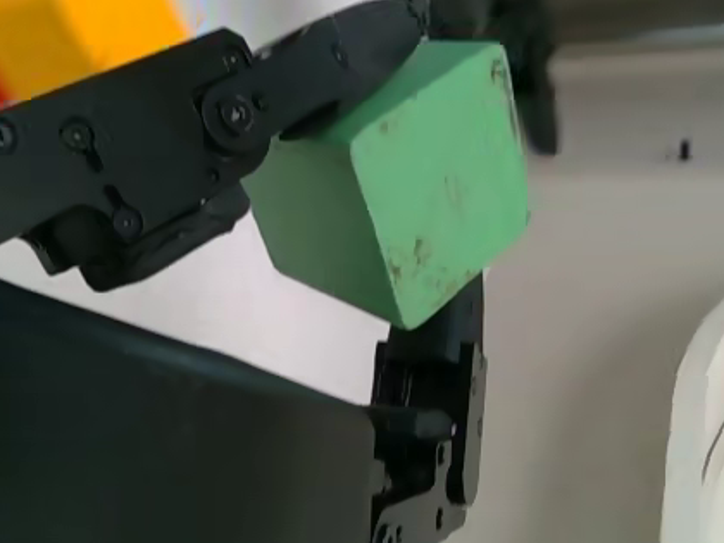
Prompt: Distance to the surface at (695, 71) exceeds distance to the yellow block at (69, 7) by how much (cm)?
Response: 165.9 cm

